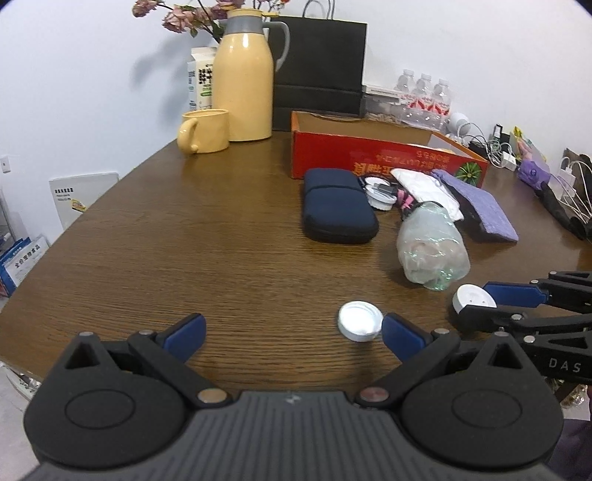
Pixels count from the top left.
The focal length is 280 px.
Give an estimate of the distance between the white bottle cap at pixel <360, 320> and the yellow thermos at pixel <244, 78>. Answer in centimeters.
Roughly 52.8 cm
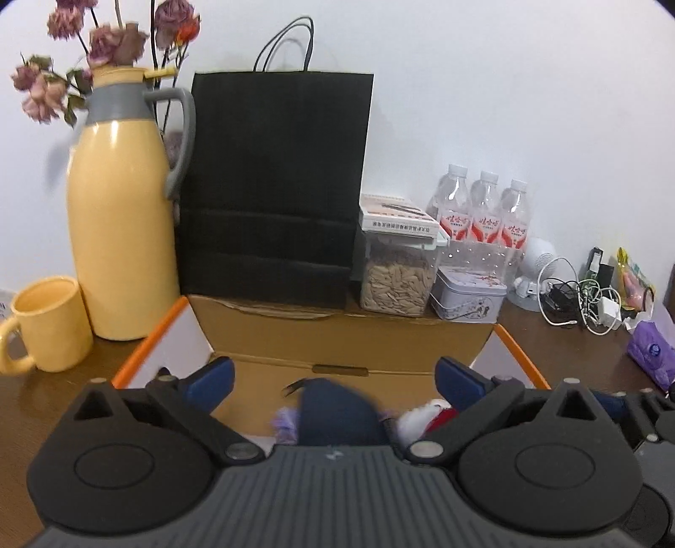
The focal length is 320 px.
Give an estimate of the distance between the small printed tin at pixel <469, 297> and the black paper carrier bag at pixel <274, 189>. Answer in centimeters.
Roughly 31.6 cm
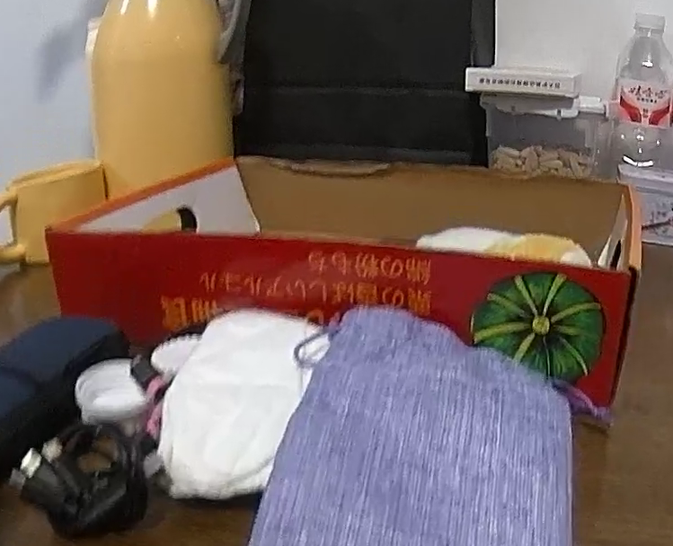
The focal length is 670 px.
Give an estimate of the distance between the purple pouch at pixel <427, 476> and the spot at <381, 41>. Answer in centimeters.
Roughly 54.0 cm
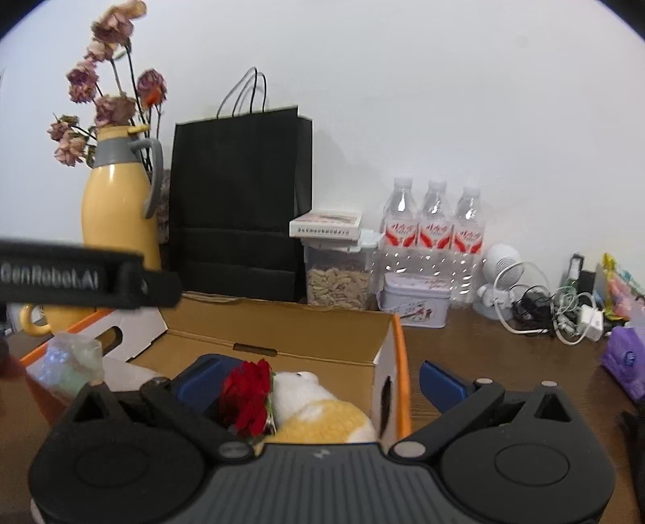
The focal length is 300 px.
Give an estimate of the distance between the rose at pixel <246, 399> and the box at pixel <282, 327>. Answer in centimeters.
Roughly 16.6 cm
